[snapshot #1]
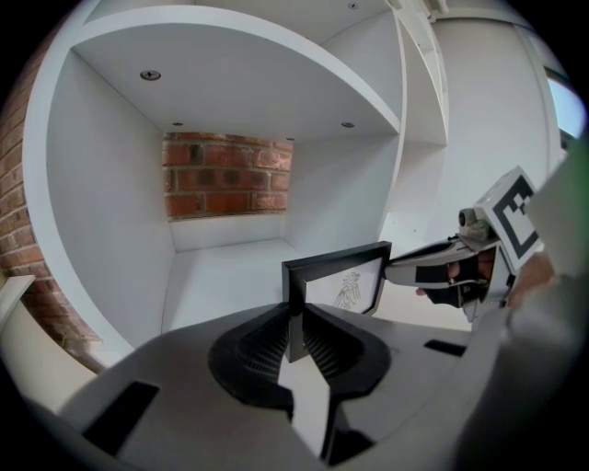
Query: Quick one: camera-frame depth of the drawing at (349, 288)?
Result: Depth: 135 mm.
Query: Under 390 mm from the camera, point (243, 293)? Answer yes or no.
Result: yes
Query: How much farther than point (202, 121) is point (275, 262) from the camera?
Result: That's about 126 mm.
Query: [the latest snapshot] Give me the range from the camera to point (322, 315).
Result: Estimated at 85 mm.
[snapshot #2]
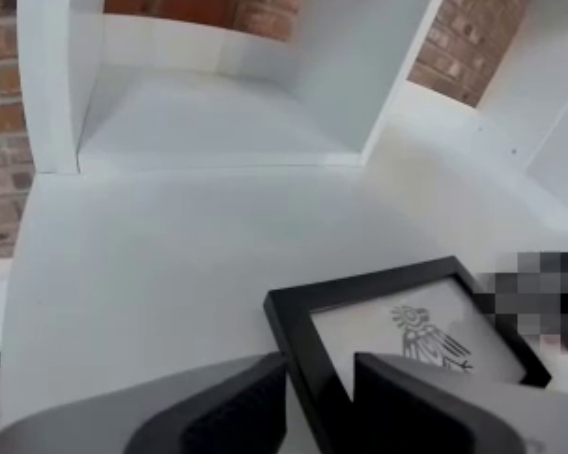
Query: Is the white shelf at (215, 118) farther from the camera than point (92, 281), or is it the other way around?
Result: The white shelf at (215, 118) is further.
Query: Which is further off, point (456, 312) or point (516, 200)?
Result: Looks like point (516, 200).
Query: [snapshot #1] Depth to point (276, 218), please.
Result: The depth is 338 mm.
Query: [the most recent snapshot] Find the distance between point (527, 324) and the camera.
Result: That's 126 mm.
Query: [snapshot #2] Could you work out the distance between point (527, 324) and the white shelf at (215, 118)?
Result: Close to 298 mm.
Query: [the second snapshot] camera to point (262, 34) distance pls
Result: The depth is 435 mm.
